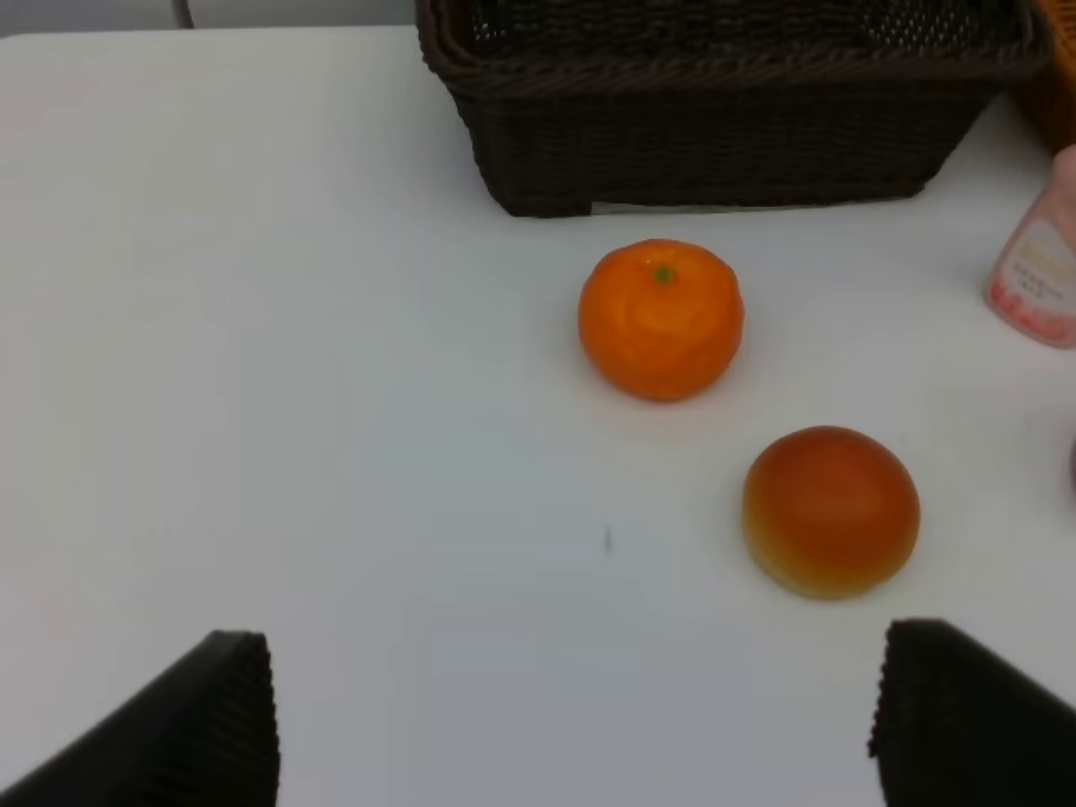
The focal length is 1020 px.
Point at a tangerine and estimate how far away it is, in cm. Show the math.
Pixel: (659, 318)
Opposite edges: (579, 320), (742, 320)
Apparent size = 742 - 579 = 163 px
True size ≈ 6.7 cm
Distance = focal length * true size / apparent size = 1020 * 6.7 / 163 = 41.9 cm
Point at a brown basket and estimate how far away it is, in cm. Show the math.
Pixel: (723, 101)
Opposite edges: (458, 109), (984, 109)
Apparent size = 984 - 458 = 526 px
True size ≈ 23.2 cm
Distance = focal length * true size / apparent size = 1020 * 23.2 / 526 = 45.0 cm
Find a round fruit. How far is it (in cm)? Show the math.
Pixel: (833, 510)
Opposite edges: (743, 512), (918, 512)
Apparent size = 918 - 743 = 175 px
True size ≈ 6.0 cm
Distance = focal length * true size / apparent size = 1020 * 6.0 / 175 = 35.0 cm
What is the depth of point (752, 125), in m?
0.456
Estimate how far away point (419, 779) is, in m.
0.339
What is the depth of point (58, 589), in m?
0.378
